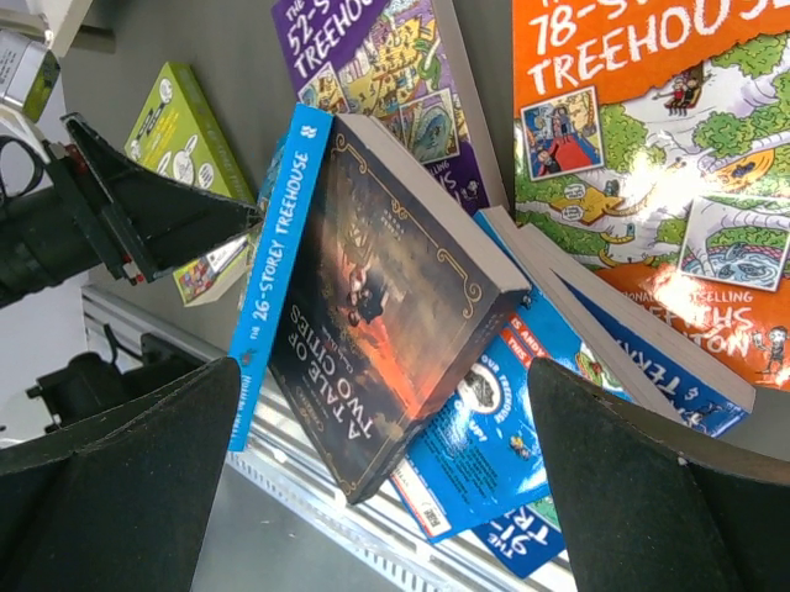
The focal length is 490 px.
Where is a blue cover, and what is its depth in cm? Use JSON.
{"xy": [311, 123], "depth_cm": 26.0}
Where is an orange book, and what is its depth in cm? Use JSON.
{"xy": [651, 110], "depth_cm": 22.3}
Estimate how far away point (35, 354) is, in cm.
73.1
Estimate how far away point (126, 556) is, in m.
0.085
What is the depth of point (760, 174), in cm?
20.2
